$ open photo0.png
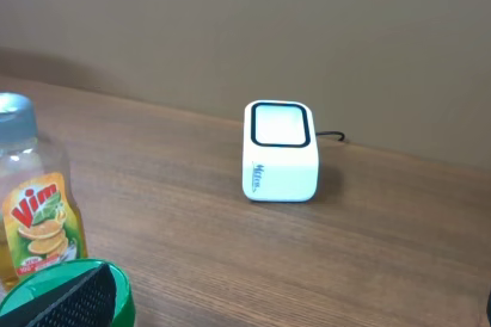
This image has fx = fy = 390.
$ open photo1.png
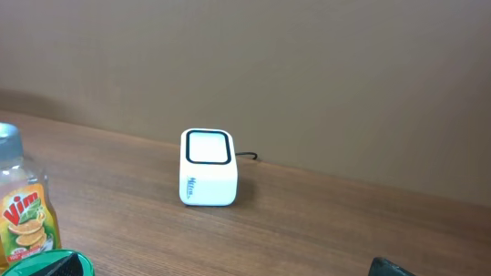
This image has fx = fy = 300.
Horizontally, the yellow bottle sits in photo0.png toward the left.
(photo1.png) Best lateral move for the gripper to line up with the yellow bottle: left.
